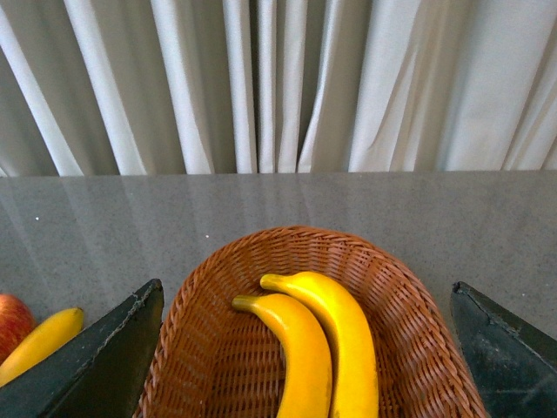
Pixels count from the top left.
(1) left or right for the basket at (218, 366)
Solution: That's left.
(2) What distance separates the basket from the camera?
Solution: About 0.321 metres.
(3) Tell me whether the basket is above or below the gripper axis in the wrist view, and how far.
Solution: 0.214 metres down.
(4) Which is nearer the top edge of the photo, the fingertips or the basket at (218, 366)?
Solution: The fingertips are nearer the top of the photo than the basket at (218, 366).
